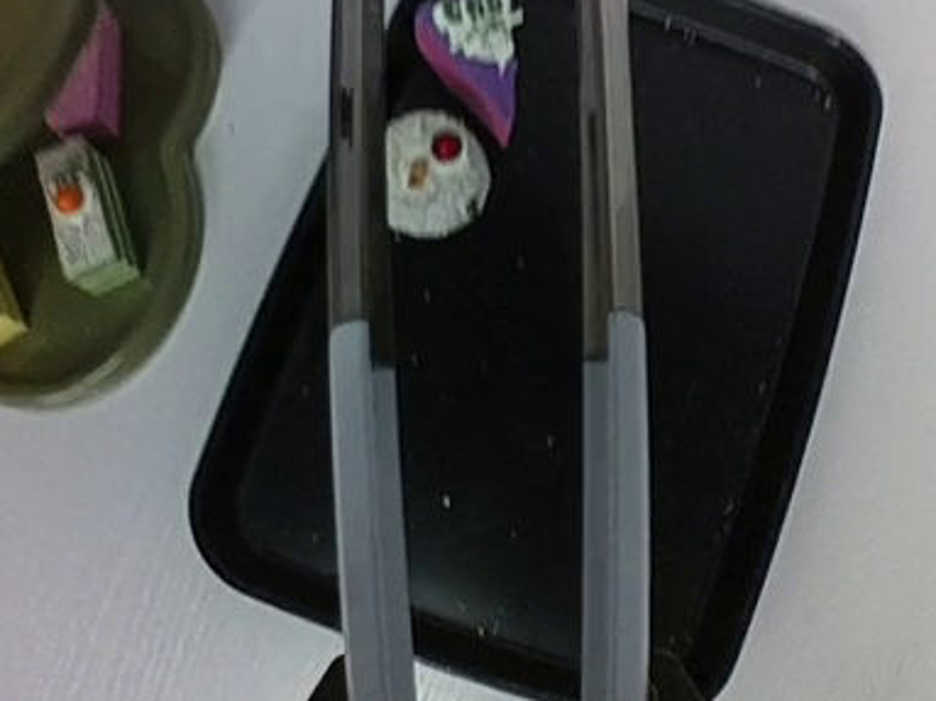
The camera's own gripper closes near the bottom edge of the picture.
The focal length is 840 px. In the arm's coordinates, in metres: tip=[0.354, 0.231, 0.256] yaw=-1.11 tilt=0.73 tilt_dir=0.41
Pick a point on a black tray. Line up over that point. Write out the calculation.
Black tray: at (758, 106)
Where the gripper would land: (478, 549)
Offset right in the picture ≈ 0.143 m
Offset up in the picture ≈ 0.209 m
Picture right, in the arm's axes = (cos(yaw), sin(yaw)) = (cos(-1.11), sin(-1.11)) = (0.445, -0.896)
Picture up, in the arm's axes = (-sin(yaw), cos(yaw)) = (0.896, 0.445)
Move = offset right × picture right + offset up × picture up = 0.143 × (0.445, -0.896) + 0.209 × (0.896, 0.445) = (0.251, -0.035) m
Target = tip + move = (0.354, 0.231) + (0.251, -0.035) = (0.605, 0.196) m
Length of the move = √(0.251² + (-0.035)²) = 0.253 m
Lined up before moving (within 0.02 m)? 0.253 ≥ 0.02, so no
